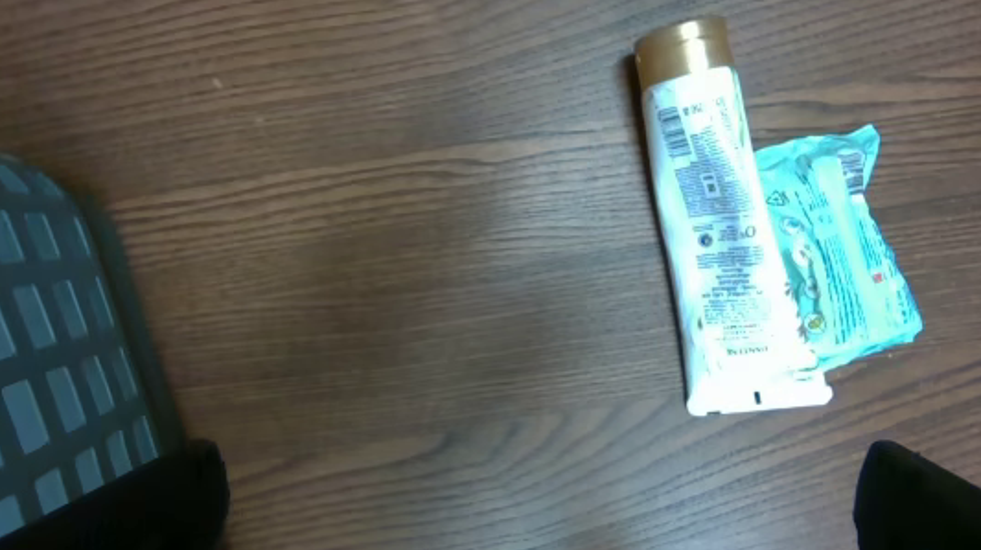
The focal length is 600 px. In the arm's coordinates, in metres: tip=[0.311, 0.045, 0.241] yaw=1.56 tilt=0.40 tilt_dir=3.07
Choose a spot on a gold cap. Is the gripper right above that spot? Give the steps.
Gold cap: at (685, 52)
Spot straight below the gripper: (516, 297)
Error right in the picture ≈ 0.081 m
Error up in the picture ≈ 0.127 m
Picture right, in the arm's axes = (cos(yaw), sin(yaw)) = (cos(1.56), sin(1.56)) = (0.011, 1.000)
Picture up, in the arm's axes = (-sin(yaw), cos(yaw)) = (-1.000, 0.011)
Move = error right × picture right + error up × picture up = 0.081 × (0.011, 1.000) + 0.127 × (-1.000, 0.011) = (-0.126, 0.082) m
Goal = tip + move = (0.311, 0.045) + (-0.126, 0.082) = (0.185, 0.127) m
Distance to move = √((-0.126)² + 0.082²) = 0.150 m
Lined up (within 0.02 m)? 0.150 ≥ 0.02, so no
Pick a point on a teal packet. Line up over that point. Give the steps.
Teal packet: at (836, 251)
Spot straight below the gripper: (516, 297)
Error right in the picture ≈ 0.170 m
Error up in the picture ≈ 0.030 m
Picture right, in the arm's axes = (cos(yaw), sin(yaw)) = (cos(1.56), sin(1.56)) = (0.011, 1.000)
Picture up, in the arm's axes = (-sin(yaw), cos(yaw)) = (-1.000, 0.011)
Move = error right × picture right + error up × picture up = 0.170 × (0.011, 1.000) + 0.030 × (-1.000, 0.011) = (-0.028, 0.170) m
Goal = tip + move = (0.311, 0.045) + (-0.028, 0.170) = (0.283, 0.215) m
Distance to move = √((-0.028)² + 0.170²) = 0.172 m
Already lined up (within 0.02 m)? 0.172 ≥ 0.02, so no
